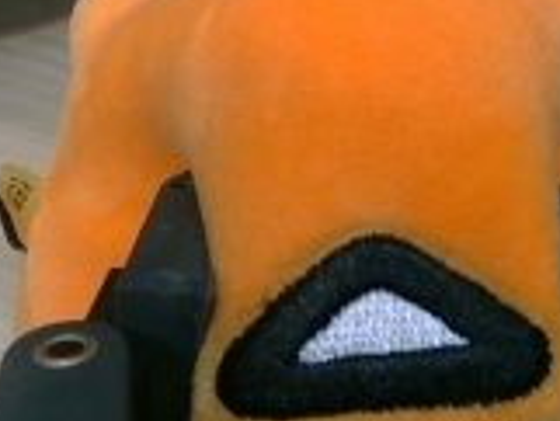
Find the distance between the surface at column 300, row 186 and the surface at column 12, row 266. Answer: ~0.152 meters
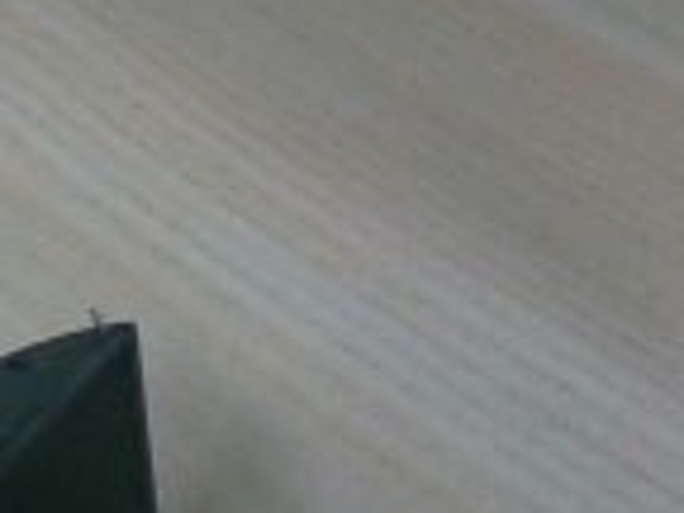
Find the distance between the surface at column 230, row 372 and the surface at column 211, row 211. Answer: ~0.021 meters
